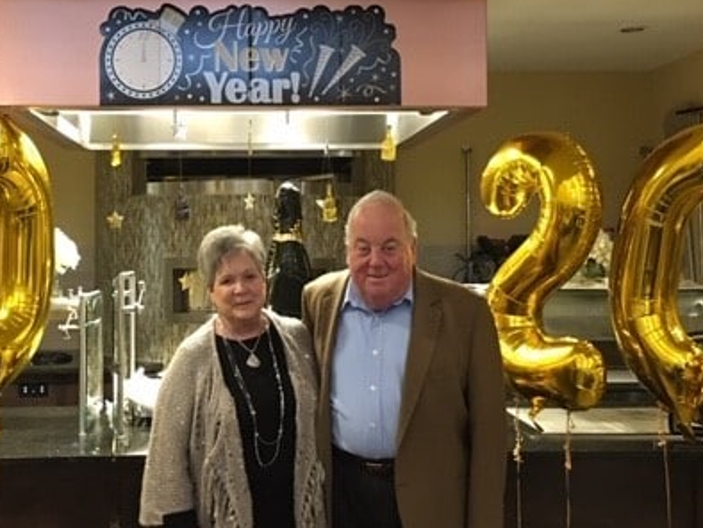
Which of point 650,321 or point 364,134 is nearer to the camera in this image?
point 650,321

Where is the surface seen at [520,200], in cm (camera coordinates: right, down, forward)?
(40, -15, 230)

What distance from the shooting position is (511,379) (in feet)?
7.30

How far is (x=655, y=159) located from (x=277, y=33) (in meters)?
1.04

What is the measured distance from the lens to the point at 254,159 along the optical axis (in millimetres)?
4625

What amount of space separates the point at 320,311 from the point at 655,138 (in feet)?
12.6

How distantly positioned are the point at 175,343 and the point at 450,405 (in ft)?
10.2

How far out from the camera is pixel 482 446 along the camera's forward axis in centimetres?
195

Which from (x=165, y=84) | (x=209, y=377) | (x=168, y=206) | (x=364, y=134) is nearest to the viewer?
(x=209, y=377)

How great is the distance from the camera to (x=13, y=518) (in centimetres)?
246

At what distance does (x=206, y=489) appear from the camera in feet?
6.09

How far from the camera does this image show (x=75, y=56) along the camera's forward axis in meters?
2.48

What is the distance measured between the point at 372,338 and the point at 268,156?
2735 mm

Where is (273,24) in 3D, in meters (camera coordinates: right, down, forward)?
(-0.21, -0.64, 2.54)

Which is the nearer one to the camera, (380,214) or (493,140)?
(380,214)

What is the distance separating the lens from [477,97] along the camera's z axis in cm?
263

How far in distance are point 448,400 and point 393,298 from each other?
0.23m

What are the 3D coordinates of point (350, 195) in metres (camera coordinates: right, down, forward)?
(-0.01, -0.35, 4.90)

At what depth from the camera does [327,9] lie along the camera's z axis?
256 cm

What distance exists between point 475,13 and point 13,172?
132cm

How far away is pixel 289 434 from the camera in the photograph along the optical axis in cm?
188

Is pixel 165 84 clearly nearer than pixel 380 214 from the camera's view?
No

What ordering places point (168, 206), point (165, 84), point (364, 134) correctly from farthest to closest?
1. point (168, 206)
2. point (364, 134)
3. point (165, 84)
